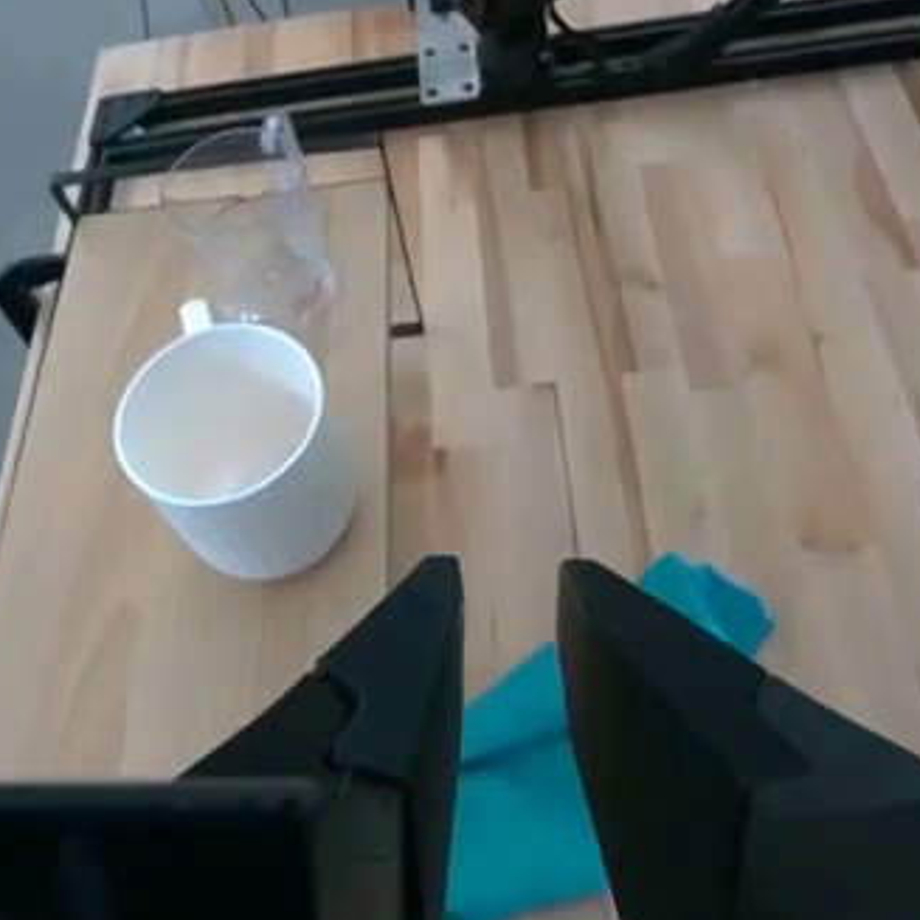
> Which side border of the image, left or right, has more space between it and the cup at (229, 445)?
right
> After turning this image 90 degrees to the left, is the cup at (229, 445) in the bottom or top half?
bottom
